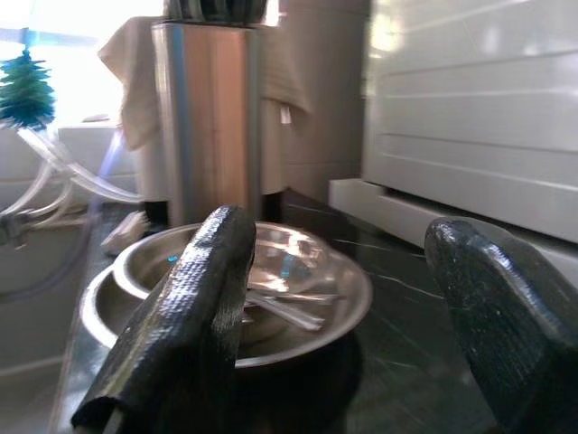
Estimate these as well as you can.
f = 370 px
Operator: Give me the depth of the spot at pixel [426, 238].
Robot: Estimated at 10.0 cm.
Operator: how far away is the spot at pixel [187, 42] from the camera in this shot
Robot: I'd say 36.9 cm.
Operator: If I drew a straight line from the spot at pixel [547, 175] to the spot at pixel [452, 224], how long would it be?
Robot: Approximately 32.9 cm.
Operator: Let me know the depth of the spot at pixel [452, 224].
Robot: The camera is 9.0 cm from the spot at pixel [452, 224].
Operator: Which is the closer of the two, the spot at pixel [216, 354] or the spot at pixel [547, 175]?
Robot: The spot at pixel [216, 354] is closer.
